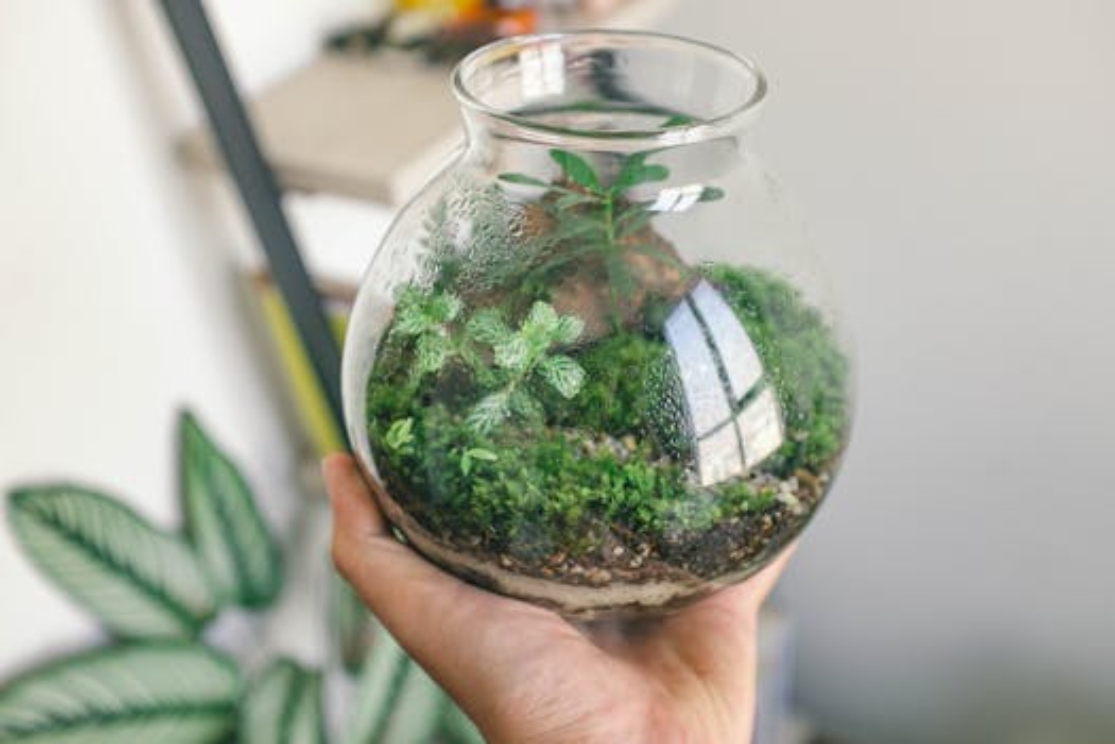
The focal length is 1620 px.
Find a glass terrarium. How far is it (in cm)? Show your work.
Pixel: (599, 334)
Endpoints: (591, 615), (604, 32)
Size in pixels = √((604 - 591)² + (615 - 32)²) = 583 px
Physical size ≈ 17.0 cm
Depth = focal length · physical size / size in pixels = 1620 · 17.0 / 583 = 47.2 cm
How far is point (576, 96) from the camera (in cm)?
52.8
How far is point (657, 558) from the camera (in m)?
0.47
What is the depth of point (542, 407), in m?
0.46
